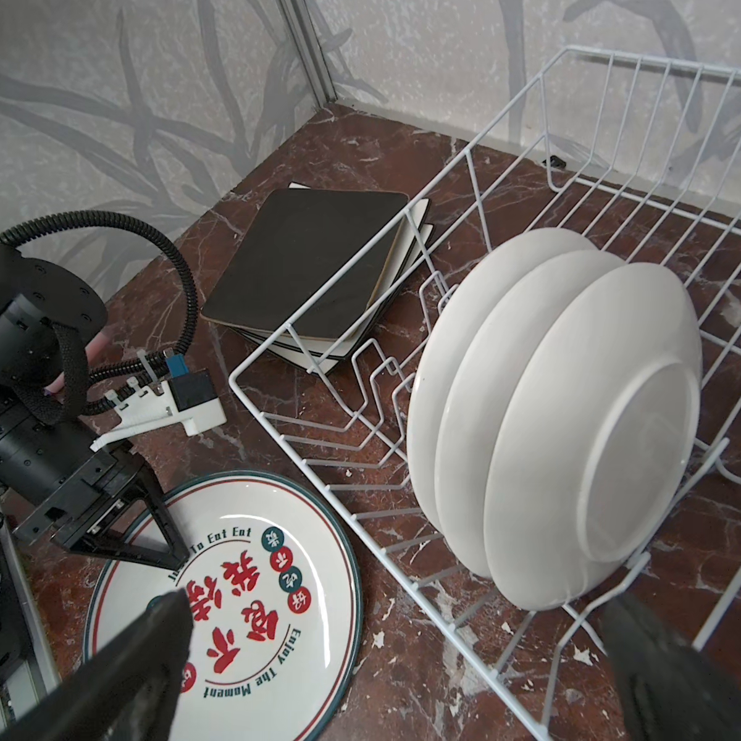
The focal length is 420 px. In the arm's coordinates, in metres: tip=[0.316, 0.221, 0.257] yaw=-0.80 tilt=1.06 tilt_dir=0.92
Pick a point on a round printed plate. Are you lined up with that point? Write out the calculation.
Round printed plate: at (249, 578)
Spot straight below the gripper: (459, 638)
Error right in the image ~ -0.184 m
Error up in the image ~ 0.049 m
Image right, in the arm's axes = (cos(yaw), sin(yaw)) = (cos(-0.80), sin(-0.80)) = (0.697, -0.717)
Image up, in the arm's axes = (-sin(yaw), cos(yaw)) = (0.717, 0.697)
Move = error right * image right + error up * image up = -0.184 * (0.697, -0.717) + 0.049 * (0.717, 0.697) = (-0.093, 0.166) m
Goal = tip + move = (0.316, 0.221) + (-0.093, 0.166) = (0.223, 0.387) m
Length of the move = sqrt((-0.093)**2 + 0.166**2) = 0.190 m
Lined up (within 0.02 m)? 0.190 >= 0.02, so no
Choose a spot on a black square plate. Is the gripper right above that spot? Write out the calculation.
Black square plate: at (308, 263)
Spot straight below the gripper: (459, 638)
Error right in the image ~ -0.147 m
Error up in the image ~ 0.354 m
Image right, in the arm's axes = (cos(yaw), sin(yaw)) = (cos(-0.80), sin(-0.80)) = (0.697, -0.717)
Image up, in the arm's axes = (-sin(yaw), cos(yaw)) = (0.717, 0.697)
Move = error right * image right + error up * image up = -0.147 * (0.697, -0.717) + 0.354 * (0.717, 0.697) = (0.151, 0.352) m
Goal = tip + move = (0.316, 0.221) + (0.151, 0.352) = (0.467, 0.573) m
Length of the move = sqrt(0.151**2 + 0.352**2) = 0.383 m
Lined up (within 0.02 m)? 0.383 >= 0.02, so no
